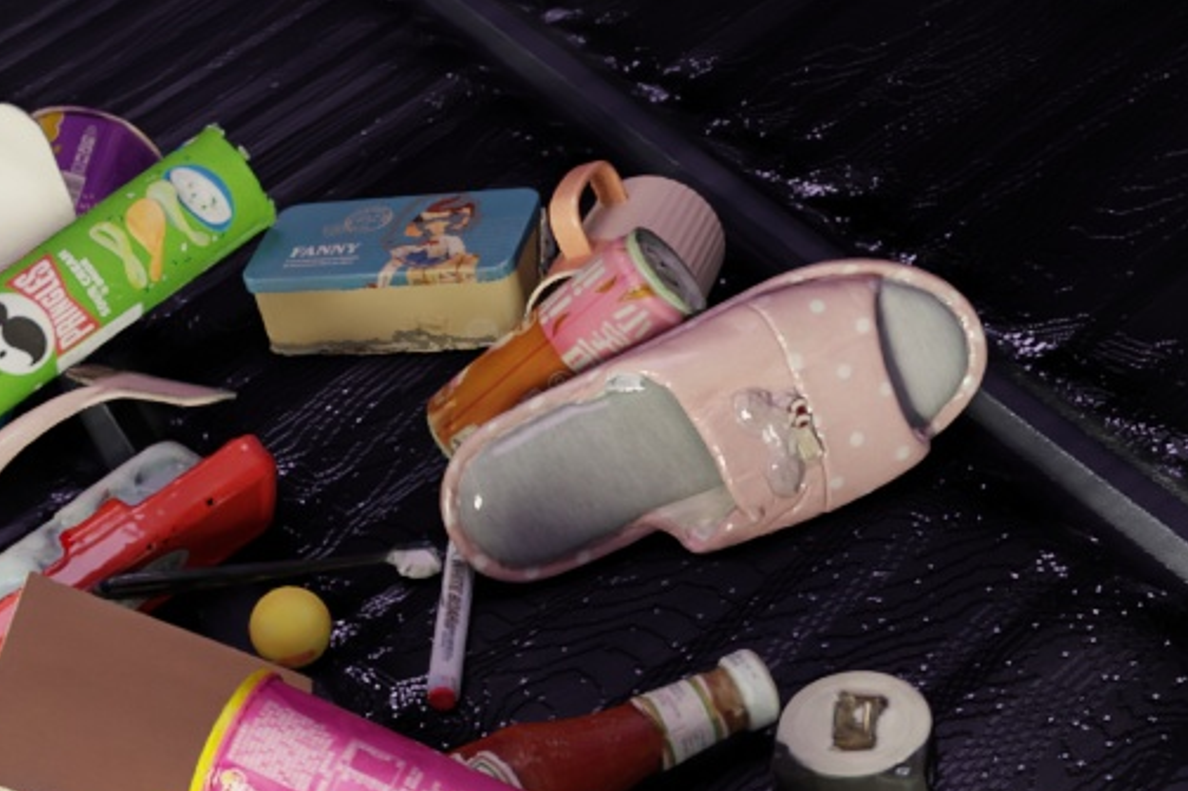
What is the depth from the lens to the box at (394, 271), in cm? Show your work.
Edges: (242, 279), (546, 253)
Real size across the line of sight ≈ 17.9 cm
Apparent size = √((546 - 242)² + (279 - 253)²) = 305 px
Focal length ≈ 2170 px
Distance = focal length · real size / apparent size = 2170 · 17.9 / 305 = 127.4 cm
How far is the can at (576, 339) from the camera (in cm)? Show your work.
Edges: (427, 421), (691, 271)
Real size across the line of sight ≈ 15.5 cm
Apparent size = √((691 - 427)² + (421 - 271)²) = 304 px
Distance = focal length · real size / apparent size = 2170 · 15.5 / 304 = 110.6 cm
